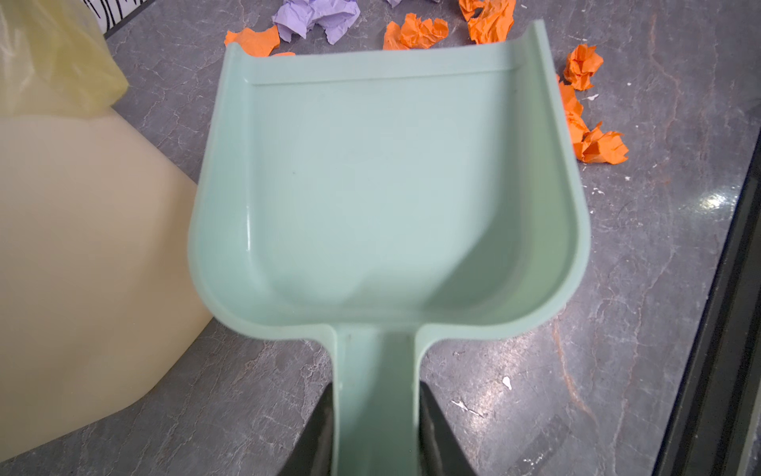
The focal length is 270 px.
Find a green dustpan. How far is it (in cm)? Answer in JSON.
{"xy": [389, 227], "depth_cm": 12.1}
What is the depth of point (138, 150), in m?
0.128
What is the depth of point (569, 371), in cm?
24.7
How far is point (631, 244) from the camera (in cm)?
28.0
